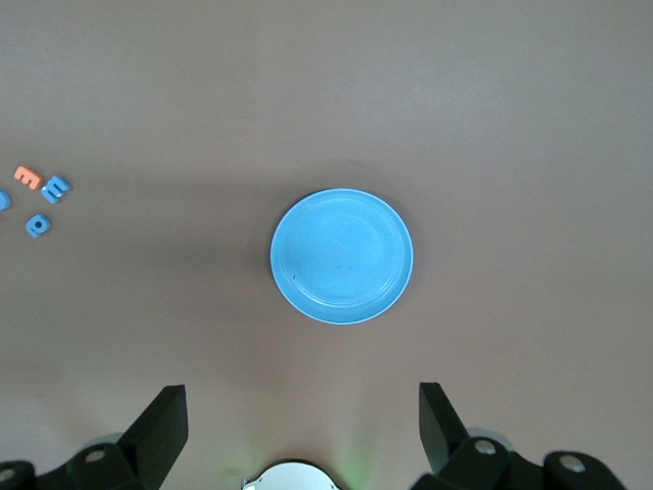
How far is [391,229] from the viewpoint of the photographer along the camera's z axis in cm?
54.8

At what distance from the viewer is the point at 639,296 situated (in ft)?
1.864

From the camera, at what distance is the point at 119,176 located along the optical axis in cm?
55.2

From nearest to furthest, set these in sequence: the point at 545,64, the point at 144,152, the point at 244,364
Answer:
the point at 545,64 < the point at 144,152 < the point at 244,364

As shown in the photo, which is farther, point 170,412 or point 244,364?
point 244,364

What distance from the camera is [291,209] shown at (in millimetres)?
530

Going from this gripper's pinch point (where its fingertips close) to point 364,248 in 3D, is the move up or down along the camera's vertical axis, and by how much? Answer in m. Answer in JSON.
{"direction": "up", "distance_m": 0.057}

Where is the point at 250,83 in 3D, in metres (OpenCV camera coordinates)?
(-0.102, -0.212, 0.511)

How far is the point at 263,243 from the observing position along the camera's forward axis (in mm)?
572

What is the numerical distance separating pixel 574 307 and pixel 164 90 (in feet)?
2.145

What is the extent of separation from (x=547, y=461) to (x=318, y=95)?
19.28 inches

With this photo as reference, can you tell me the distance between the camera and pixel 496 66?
1.619 feet

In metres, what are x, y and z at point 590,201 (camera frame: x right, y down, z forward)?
(0.357, -0.061, 0.534)

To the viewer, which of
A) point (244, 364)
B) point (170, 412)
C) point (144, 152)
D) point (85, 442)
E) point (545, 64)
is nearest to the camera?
point (170, 412)

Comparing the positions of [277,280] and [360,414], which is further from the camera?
[360,414]

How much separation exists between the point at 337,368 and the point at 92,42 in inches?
22.35

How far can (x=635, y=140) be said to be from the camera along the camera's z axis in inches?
20.06

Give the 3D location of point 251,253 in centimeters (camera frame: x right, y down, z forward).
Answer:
(-11.3, 1.0, 57.6)

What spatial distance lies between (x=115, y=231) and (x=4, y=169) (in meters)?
0.173

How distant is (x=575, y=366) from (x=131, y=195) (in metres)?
0.713

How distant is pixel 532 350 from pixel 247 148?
51.6 centimetres

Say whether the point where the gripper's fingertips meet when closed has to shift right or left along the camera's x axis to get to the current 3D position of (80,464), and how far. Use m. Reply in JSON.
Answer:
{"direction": "left", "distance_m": 0.052}

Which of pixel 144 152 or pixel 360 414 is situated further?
pixel 360 414

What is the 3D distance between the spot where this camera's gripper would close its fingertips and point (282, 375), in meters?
0.493

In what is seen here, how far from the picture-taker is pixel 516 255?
559 mm

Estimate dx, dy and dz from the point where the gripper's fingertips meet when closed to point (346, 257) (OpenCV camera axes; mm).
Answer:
(36, -44, 404)

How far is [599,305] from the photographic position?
57.5cm
